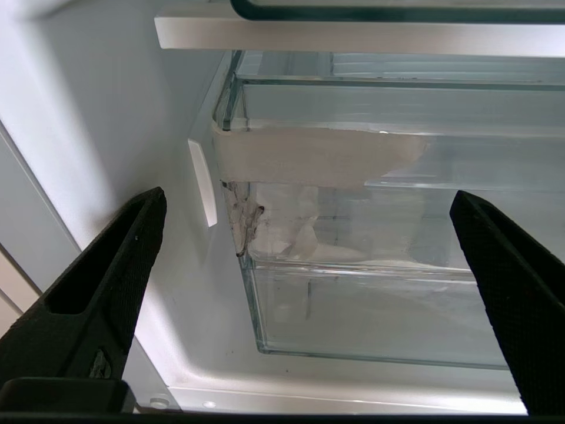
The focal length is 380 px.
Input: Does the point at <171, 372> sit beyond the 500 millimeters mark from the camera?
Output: No
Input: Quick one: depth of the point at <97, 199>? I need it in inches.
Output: Approx. 4.8 inches
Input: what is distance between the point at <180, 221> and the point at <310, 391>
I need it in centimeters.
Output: Approx. 10.3 centimeters
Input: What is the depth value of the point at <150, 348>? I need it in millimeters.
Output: Approx. 174 millimeters
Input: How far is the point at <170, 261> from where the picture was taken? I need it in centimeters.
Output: Approx. 15.4 centimeters
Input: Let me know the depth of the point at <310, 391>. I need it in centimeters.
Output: Approx. 18.4 centimeters
